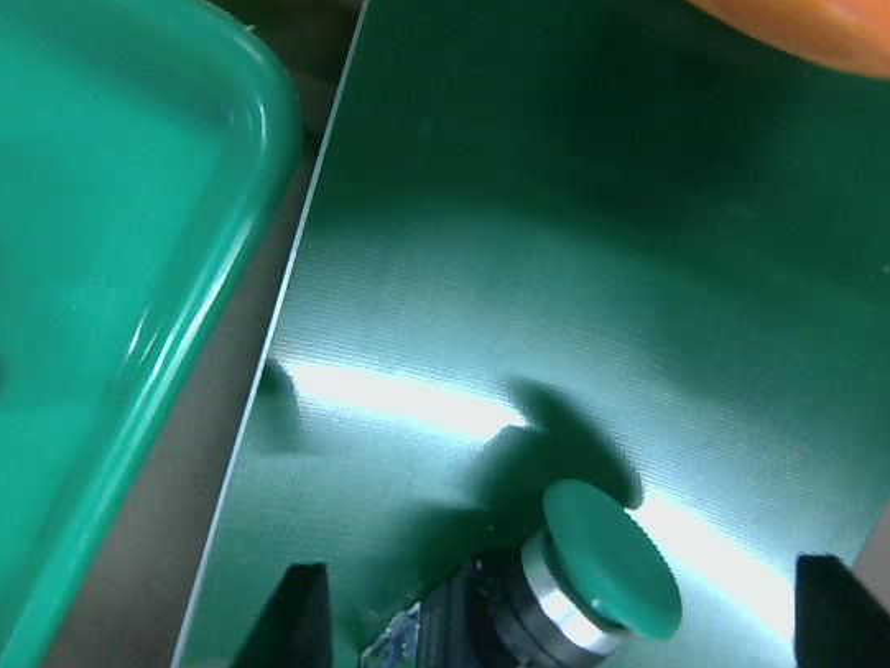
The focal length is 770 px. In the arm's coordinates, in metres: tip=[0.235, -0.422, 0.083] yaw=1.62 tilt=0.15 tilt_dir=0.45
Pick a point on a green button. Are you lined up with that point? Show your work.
Green button: pixel (607, 560)
Where the gripper would land: (556, 576)
Gap right in the image: about 0.009 m
Gap up in the image: about 0.009 m
Image right, in the arm's axes = (cos(yaw), sin(yaw)) = (cos(1.62), sin(1.62)) = (-0.049, 0.999)
Image up, in the arm's axes = (-sin(yaw), cos(yaw)) = (-0.999, -0.049)
Move = gap right * image right + gap up * image up = 0.009 * (-0.049, 0.999) + 0.009 * (-0.999, -0.049) = (-0.009, 0.009) m
Goal = tip + move = (0.235, -0.422) + (-0.009, 0.009) = (0.226, -0.413) m
Distance to move = sqrt((-0.009)^2 + 0.009^2) = 0.013 m
Lined up (within 0.02 m)? 0.013 < 0.02, so yes
